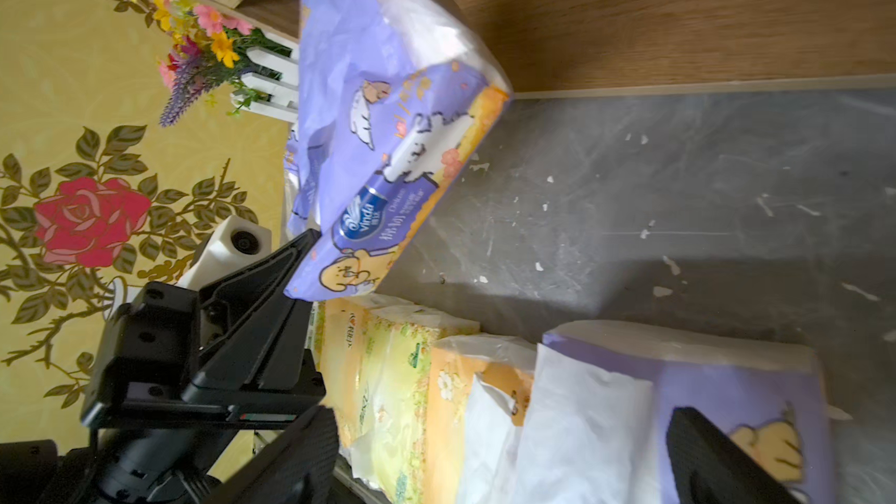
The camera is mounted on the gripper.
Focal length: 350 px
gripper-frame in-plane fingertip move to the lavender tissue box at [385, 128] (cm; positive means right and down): [-4, -6]
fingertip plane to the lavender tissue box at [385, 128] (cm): 7
